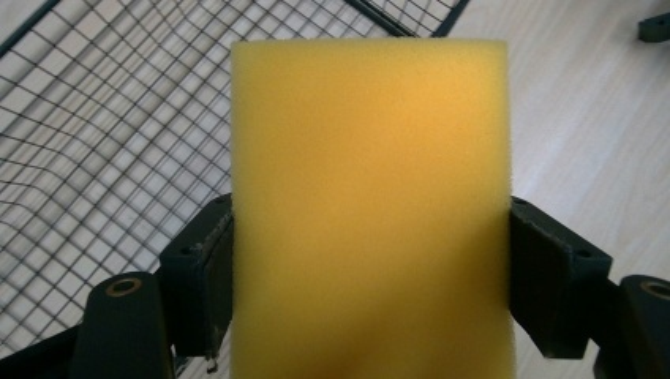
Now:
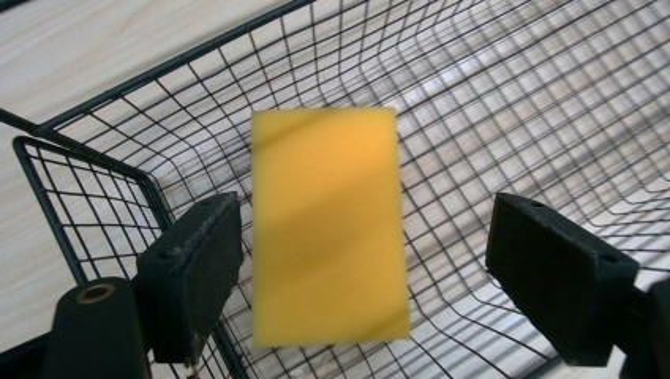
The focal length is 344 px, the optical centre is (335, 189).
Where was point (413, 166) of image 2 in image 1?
[116, 254]
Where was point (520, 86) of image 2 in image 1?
[189, 143]
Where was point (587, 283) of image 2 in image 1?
on the gripper
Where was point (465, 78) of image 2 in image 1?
[138, 156]
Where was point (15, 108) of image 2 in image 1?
out of view
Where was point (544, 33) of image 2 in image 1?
[197, 86]
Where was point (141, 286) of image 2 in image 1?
on the gripper
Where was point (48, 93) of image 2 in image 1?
out of view
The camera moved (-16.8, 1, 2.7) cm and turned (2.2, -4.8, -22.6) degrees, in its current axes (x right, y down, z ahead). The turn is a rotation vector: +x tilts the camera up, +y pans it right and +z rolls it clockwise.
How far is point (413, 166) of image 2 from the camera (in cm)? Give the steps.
In image 1: (116, 254)
Lens distortion: small
Without the rotation = (116, 254) rotated by (-2.2, 4.8, 22.6) degrees = (143, 184)
Disparity in x = 143 - 413 = -270 px
Pixels from centre = 143 - 335 = -192 px
Depth = (focal length * move right - pixels from centre * move ahead) / disparity = (344 * (-16.8) - (-192) * 2.7) / (-270) = (-5779.2 - (-518.4)) / (-270) = -5260.8 / (-270) = 19.5 cm
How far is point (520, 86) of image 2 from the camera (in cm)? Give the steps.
In image 1: (189, 143)
Lens distortion: small
Without the rotation = (189, 143) rotated by (-2.2, 4.8, 22.6) degrees = (247, 112)
Disparity in x = 247 - 520 = -273 px
Pixels from centre = 247 - 335 = -88 px
Depth = (focal length * move right - pixels from centre * move ahead) / disparity = (344 * (-16.8) - (-88) * 2.7) / (-273) = (-5779.2 - (-237.6)) / (-273) = -5541.6 / (-273) = 20.3 cm
